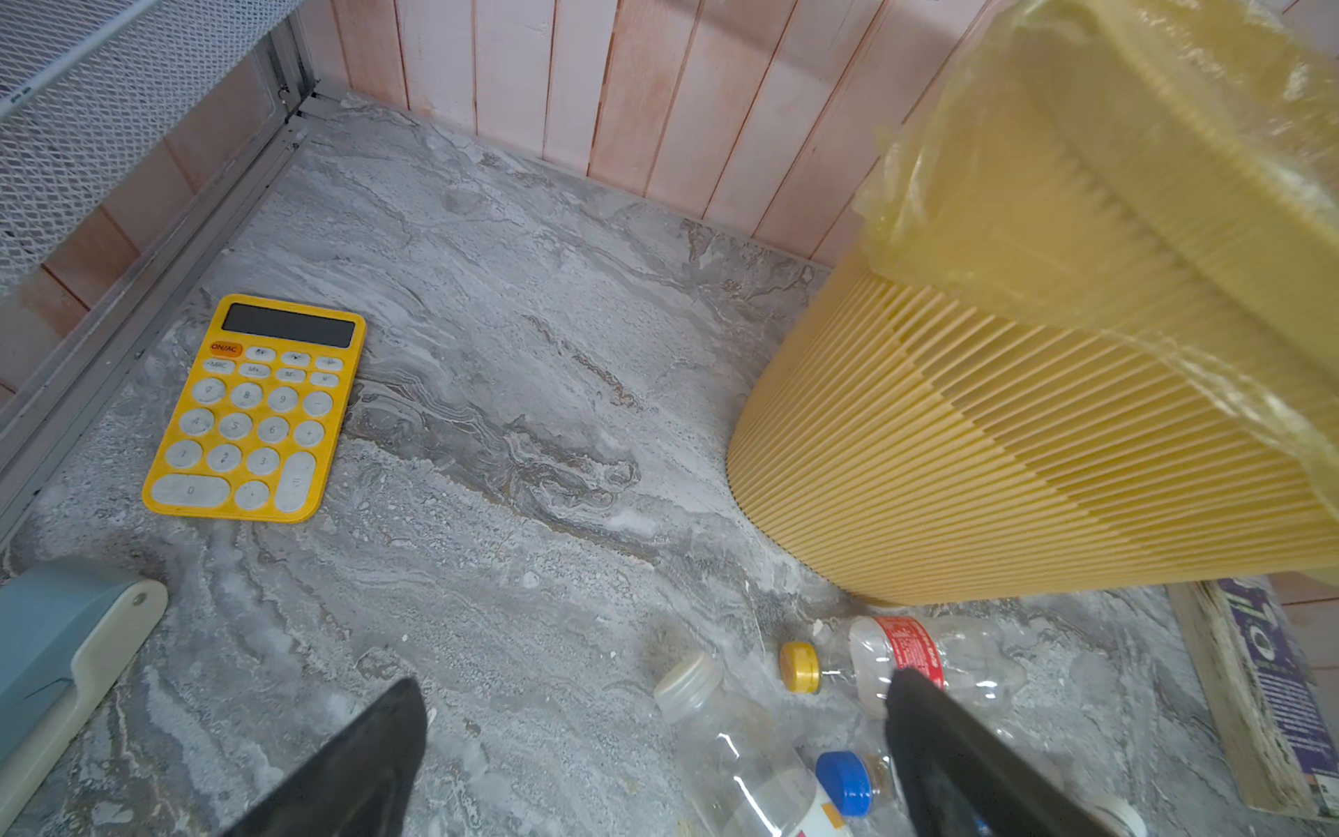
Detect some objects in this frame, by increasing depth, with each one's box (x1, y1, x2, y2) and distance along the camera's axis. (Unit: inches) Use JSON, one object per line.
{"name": "yellow trash can", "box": [727, 0, 1339, 603], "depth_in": 6.0}
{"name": "clear plastic bottle", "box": [815, 751, 1148, 837], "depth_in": 10.9}
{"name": "clear plastic bottle", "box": [654, 652, 849, 837], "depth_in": 11.2}
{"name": "yellow calculator", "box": [142, 294, 366, 522], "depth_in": 11.3}
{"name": "clear plastic bottle", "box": [780, 616, 1027, 718], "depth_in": 13.0}

